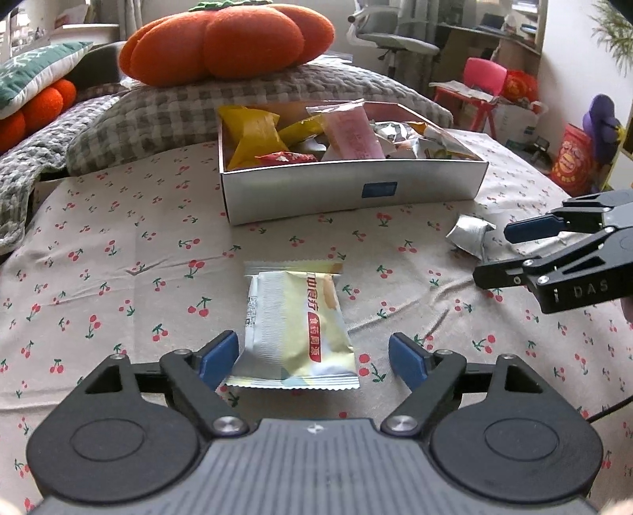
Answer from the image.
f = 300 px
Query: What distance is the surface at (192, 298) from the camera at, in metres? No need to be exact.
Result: Looks like 0.18 metres.
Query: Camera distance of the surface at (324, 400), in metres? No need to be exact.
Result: It's about 0.14 metres away.
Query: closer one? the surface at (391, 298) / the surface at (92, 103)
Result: I'd say the surface at (391, 298).
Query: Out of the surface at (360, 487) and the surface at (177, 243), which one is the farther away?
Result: The more distant is the surface at (177, 243).
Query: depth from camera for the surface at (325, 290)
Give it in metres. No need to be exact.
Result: That's 0.17 metres.
